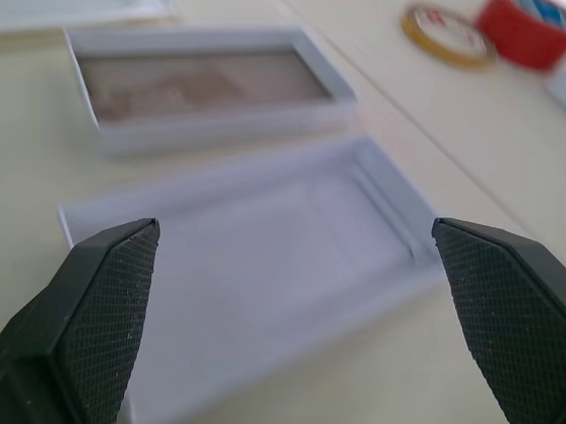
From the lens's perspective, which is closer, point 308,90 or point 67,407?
point 67,407

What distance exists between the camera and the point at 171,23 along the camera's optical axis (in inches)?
12.56

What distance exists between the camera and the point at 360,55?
37.3cm

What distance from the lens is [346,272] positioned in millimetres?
213

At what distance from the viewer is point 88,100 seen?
0.222 metres

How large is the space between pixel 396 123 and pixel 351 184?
9.0 centimetres

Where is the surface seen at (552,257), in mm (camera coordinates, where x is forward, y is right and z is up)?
(73, 48, -8)

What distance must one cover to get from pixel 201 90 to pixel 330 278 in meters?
0.159

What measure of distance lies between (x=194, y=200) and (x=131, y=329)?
5.39 inches

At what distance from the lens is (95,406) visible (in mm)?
63

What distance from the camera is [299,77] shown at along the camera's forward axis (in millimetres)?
320

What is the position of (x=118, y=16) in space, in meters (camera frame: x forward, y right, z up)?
(0.304, -0.129, 0.154)

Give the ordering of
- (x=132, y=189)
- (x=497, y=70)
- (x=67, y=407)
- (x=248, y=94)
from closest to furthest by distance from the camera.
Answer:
(x=67, y=407) → (x=132, y=189) → (x=248, y=94) → (x=497, y=70)

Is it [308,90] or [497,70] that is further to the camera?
[497,70]

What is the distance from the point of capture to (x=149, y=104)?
252mm

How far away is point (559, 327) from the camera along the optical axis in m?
0.063

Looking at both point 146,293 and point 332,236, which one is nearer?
point 146,293

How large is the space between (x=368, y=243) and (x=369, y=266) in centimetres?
1.6

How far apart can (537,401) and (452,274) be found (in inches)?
1.26

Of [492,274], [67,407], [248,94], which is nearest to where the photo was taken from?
[67,407]

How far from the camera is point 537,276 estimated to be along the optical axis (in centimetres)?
6.8

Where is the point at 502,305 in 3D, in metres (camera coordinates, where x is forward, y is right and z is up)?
(0.075, 0.040, -0.017)
